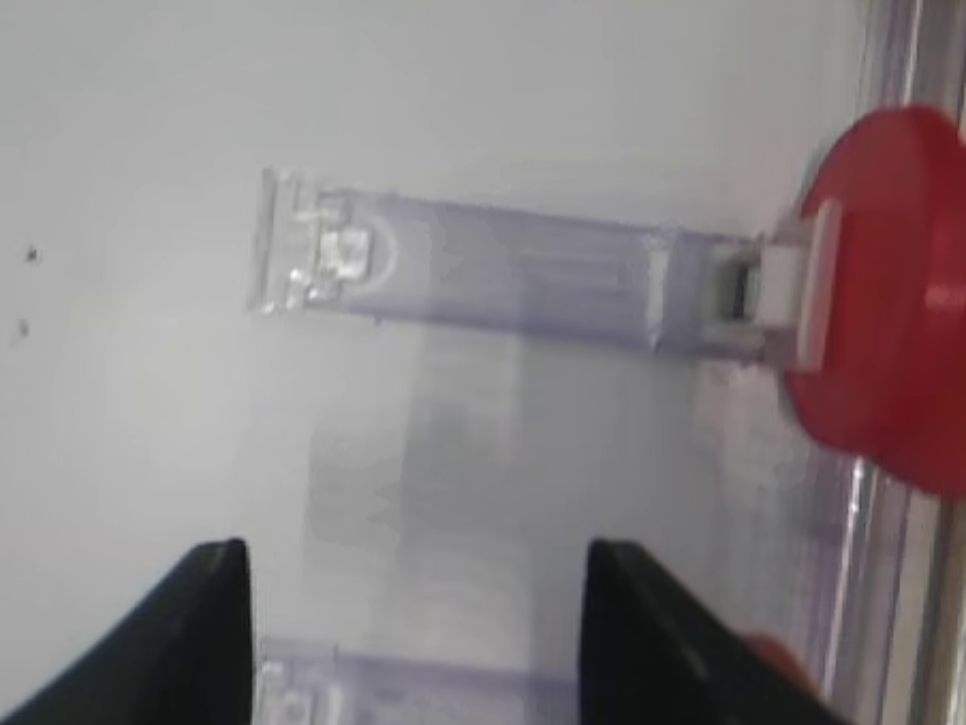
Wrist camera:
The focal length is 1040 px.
Looking at the gripper, is the tomato slices at (943, 332) off to its left or its right?
Right.
depth from camera for the tomato slices at (943, 332)
22.0 cm.
